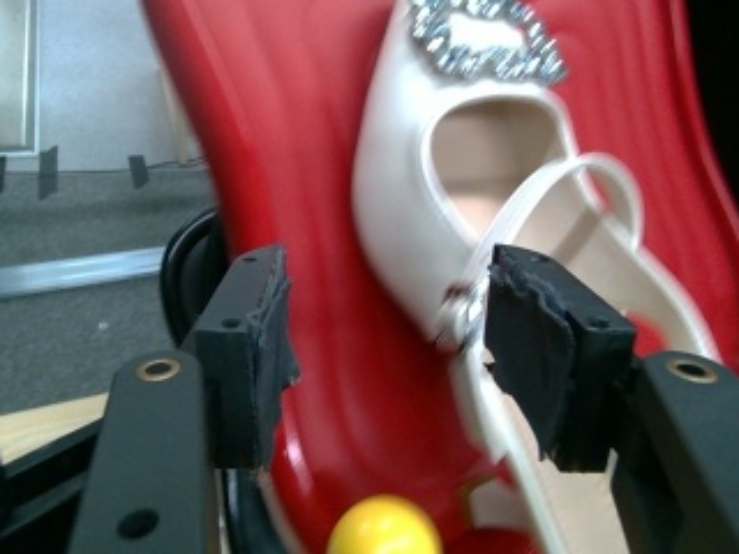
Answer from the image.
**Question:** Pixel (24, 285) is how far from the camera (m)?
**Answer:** 1.186

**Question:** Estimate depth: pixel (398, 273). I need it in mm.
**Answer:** 184

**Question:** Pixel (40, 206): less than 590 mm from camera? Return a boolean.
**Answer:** false

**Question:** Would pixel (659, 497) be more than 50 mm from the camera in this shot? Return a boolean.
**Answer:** true

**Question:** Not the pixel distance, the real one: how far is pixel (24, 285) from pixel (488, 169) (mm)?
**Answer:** 1324

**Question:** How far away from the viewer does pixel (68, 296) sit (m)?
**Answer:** 1.204

